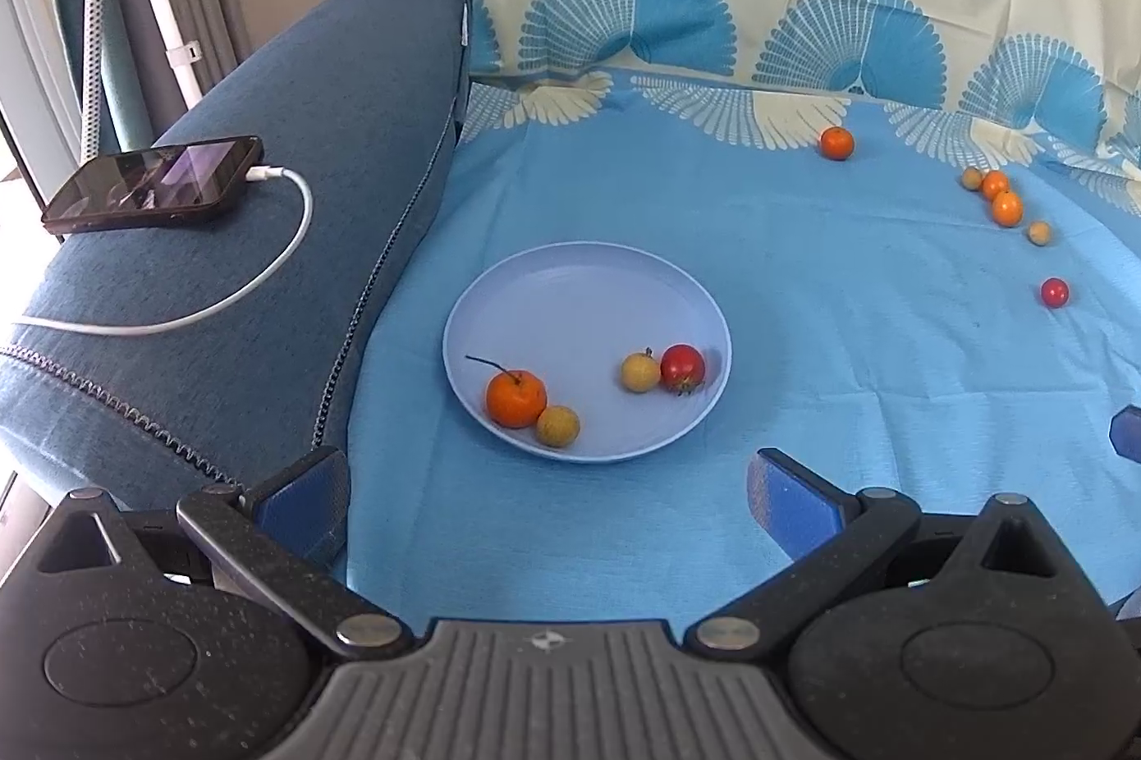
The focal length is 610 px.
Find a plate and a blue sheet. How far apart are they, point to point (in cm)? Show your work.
Plate: at (562, 310), depth ≈ 45.9 cm
Blue sheet: at (900, 351), depth ≈ 42.9 cm
Gap in the image plane ≈ 27.0 cm
Depth gap = 45.9 - 42.9 = 3.0 cm
Total distance = √(gap in the image plane² + depth gap²) = √(27.0² + 3.0²) = 27.2 cm
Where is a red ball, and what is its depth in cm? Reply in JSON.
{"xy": [1055, 292], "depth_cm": 44.2}
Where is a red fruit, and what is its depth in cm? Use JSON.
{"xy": [681, 363], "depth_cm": 40.2}
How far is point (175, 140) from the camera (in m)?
0.374
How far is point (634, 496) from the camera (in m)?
0.360
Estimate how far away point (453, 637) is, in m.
0.060
